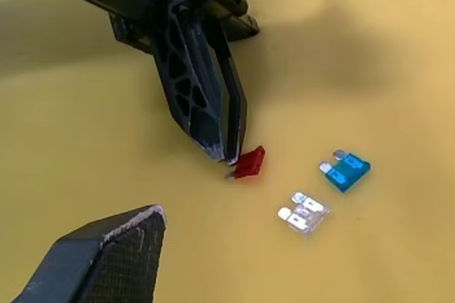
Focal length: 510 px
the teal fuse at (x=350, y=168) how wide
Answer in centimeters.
My estimate is 1.7 cm.
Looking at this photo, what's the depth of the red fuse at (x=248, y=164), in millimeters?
Depth: 241 mm.
